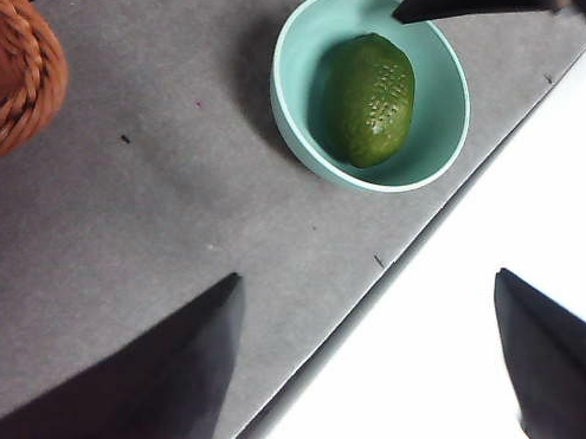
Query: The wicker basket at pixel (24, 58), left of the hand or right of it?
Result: left
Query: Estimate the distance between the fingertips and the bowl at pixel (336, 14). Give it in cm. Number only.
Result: 22.6
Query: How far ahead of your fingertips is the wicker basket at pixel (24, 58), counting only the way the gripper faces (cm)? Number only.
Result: 11.0
